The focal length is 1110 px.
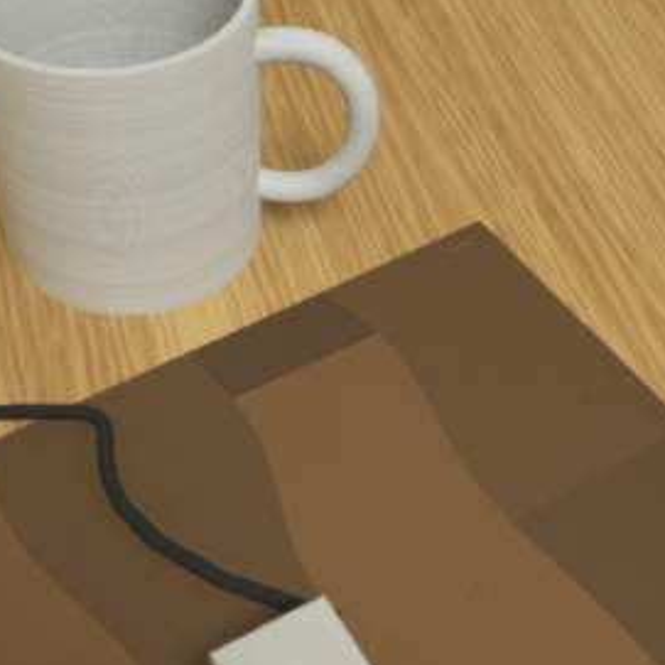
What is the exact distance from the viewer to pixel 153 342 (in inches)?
13.76

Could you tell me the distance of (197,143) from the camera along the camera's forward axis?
0.32 meters

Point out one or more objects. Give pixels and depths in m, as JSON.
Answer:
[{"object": "mug", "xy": [143, 141], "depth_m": 0.306}]

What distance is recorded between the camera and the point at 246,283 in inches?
14.48

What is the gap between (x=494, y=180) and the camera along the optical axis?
1.332 ft

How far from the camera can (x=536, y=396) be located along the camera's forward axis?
341 millimetres

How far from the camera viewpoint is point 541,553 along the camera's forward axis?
30.5 cm

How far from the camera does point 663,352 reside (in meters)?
0.36
